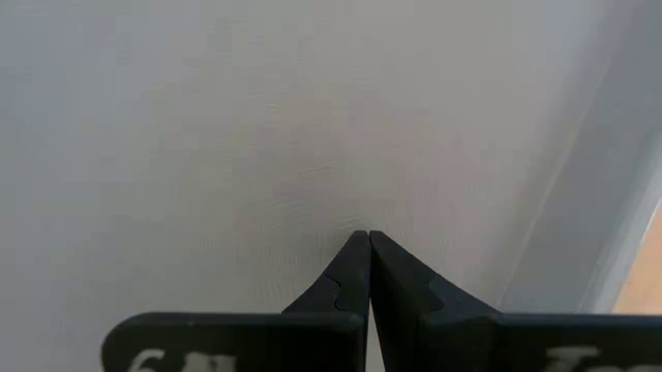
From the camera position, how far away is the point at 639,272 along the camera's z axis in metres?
0.12

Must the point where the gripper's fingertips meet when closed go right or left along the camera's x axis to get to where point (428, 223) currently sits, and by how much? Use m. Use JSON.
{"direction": "right", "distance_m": 0.020}

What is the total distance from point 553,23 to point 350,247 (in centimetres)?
9.7

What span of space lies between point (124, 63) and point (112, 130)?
0.060 ft

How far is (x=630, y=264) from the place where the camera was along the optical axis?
0.12 m

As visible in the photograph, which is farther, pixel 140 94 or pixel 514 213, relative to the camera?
pixel 514 213

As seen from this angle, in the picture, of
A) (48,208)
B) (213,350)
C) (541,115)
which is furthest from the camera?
(541,115)

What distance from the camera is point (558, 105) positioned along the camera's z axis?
0.359 ft

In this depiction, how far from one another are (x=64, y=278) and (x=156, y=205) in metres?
0.03

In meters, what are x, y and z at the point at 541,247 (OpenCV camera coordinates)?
(0.070, 0.020, 0.113)

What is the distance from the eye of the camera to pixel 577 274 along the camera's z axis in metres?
0.12

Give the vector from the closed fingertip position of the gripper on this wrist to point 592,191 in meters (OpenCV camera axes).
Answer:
(0.079, -0.018, 0.005)

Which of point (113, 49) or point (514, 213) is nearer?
point (113, 49)

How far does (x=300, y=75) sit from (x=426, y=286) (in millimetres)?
65

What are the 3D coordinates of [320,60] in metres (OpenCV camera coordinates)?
(-0.004, -0.037, 0.096)

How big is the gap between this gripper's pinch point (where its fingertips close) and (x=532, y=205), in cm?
5.8

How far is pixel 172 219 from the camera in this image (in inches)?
3.63

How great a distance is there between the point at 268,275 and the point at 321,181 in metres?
0.03

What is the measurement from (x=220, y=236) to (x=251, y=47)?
0.177ft

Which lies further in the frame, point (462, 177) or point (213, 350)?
point (462, 177)

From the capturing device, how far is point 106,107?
0.09 meters

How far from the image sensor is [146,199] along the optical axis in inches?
3.57

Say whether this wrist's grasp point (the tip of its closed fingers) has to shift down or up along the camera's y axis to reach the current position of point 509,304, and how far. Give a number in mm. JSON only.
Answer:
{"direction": "down", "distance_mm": 20}

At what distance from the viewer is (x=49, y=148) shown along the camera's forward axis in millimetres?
88

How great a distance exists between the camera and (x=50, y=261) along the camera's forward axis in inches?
3.51

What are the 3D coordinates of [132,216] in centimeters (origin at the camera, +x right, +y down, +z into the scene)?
(-5.5, 0.7, 9.1)

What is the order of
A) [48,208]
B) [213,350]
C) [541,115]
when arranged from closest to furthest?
1. [213,350]
2. [48,208]
3. [541,115]
